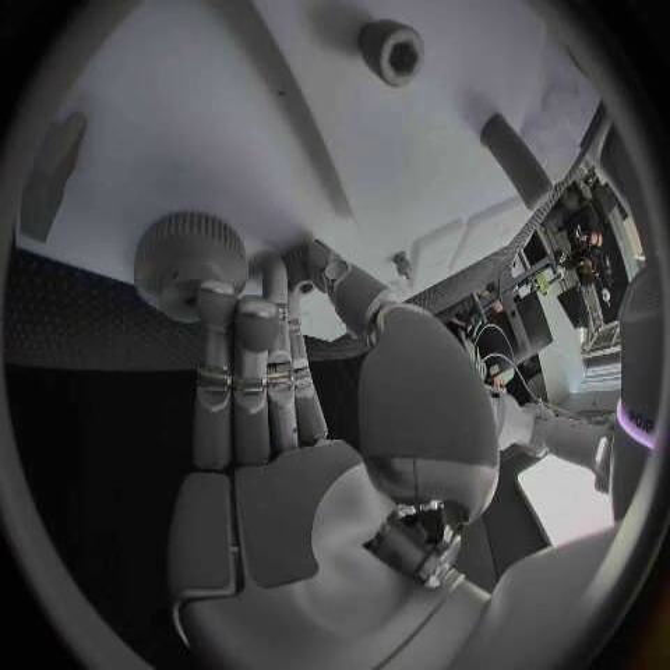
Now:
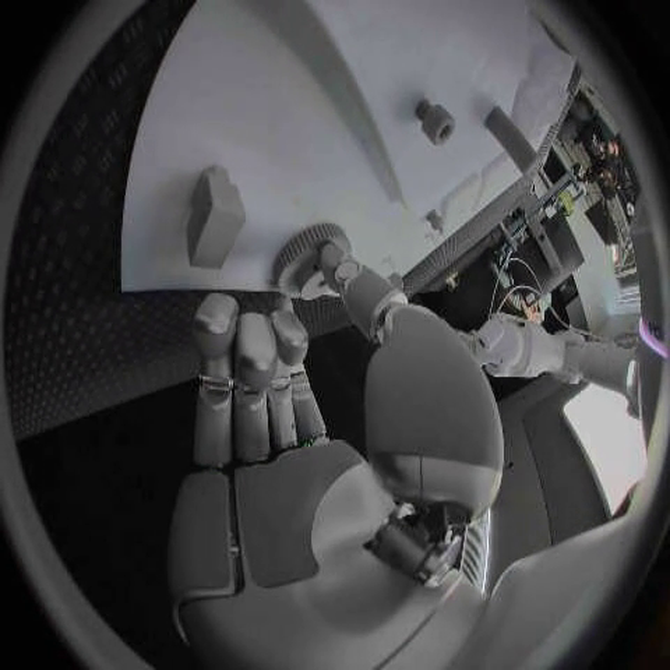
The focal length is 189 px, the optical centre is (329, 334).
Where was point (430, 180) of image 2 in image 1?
[399, 204]
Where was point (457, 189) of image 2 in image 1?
[434, 232]
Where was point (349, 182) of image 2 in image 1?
[263, 162]
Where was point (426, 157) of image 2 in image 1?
[394, 160]
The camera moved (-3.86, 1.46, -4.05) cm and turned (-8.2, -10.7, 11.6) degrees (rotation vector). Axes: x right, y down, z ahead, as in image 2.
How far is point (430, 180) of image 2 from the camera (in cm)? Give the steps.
Same point in image 1: (399, 204)
Lens distortion: too large to triangulate
Depth by eye ~ 12.5 cm
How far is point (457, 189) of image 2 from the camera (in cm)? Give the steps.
Same point in image 1: (434, 232)
Lens distortion: too large to triangulate
Depth by eye ~ 15.3 cm
